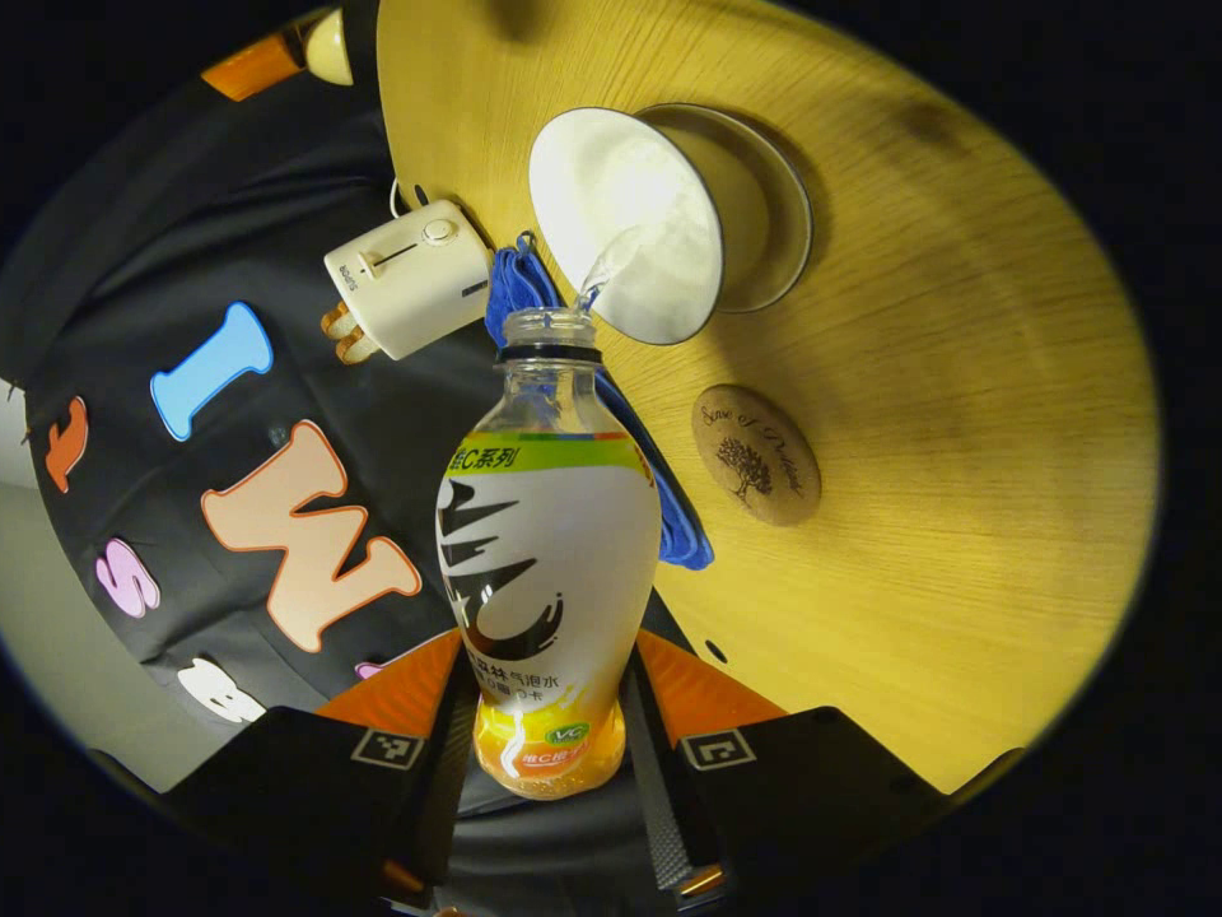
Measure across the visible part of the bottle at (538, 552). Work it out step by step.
True span ≈ 5.2 cm
Endpoints: (442, 567), (661, 534)
Span in the image = √((661 - 442)² + (567 - 534)²) = 221 px
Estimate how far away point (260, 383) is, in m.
0.587
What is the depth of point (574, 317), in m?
0.094
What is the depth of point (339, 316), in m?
0.407
